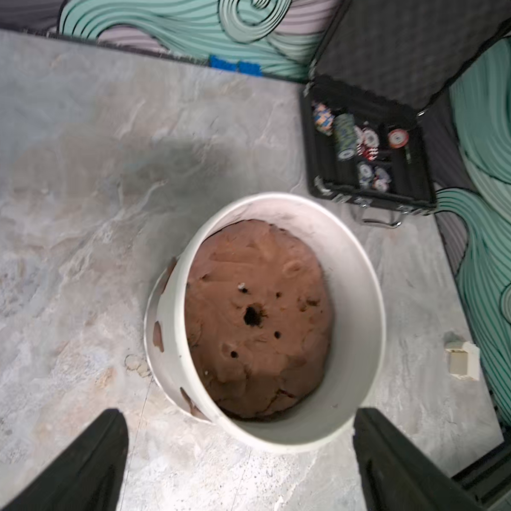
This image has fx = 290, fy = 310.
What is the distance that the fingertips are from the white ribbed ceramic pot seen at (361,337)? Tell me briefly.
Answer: Close to 231 millimetres.
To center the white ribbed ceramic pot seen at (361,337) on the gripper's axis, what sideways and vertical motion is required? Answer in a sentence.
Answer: The gripper should go 122 millimetres to the right and 110 millimetres down.
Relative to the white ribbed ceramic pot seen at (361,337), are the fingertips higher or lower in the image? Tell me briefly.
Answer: In the image, the fingertips appear lower than the white ribbed ceramic pot seen at (361,337).
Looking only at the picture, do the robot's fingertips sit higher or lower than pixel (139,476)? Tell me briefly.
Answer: In the picture, the robot's fingertips appear higher than pixel (139,476).
